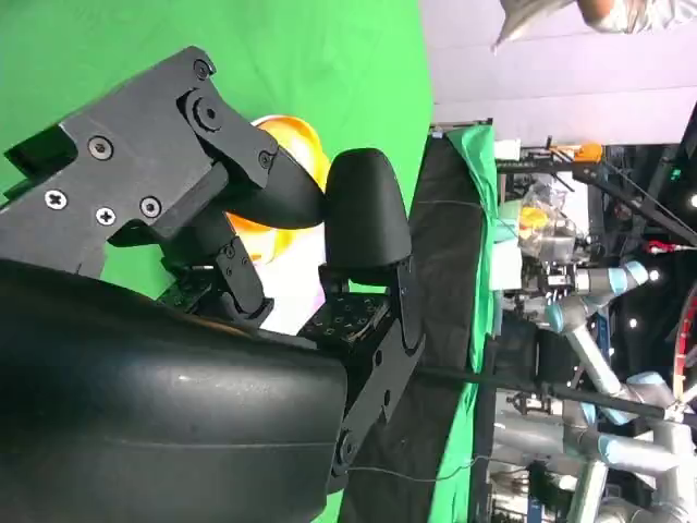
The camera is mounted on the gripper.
Depth to the spot at pixel (x=78, y=98), please. (Unit: centimetres) Answer: 22.8 cm
